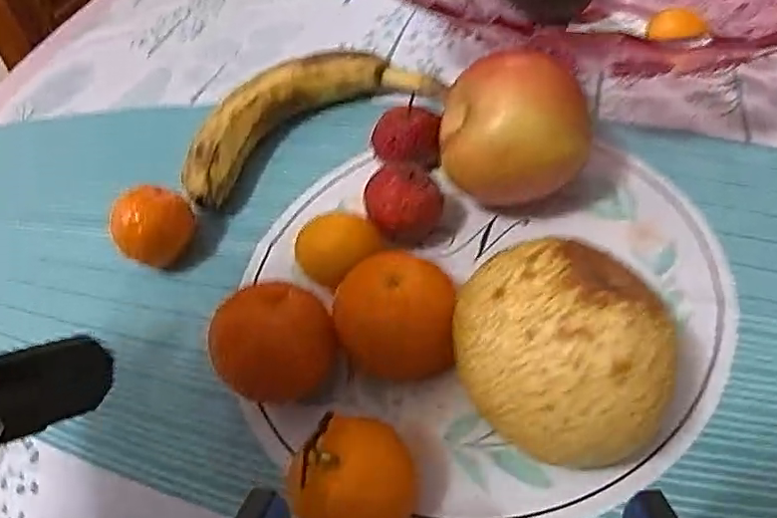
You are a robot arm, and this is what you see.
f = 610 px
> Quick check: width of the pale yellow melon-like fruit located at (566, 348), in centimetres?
6.3 centimetres or so.
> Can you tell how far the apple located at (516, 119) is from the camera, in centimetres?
I'd estimate 21.5 centimetres.
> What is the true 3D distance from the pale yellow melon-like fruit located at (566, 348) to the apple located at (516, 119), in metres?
~0.104 metres
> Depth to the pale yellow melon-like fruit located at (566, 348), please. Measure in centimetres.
Maybe 15.2 centimetres.
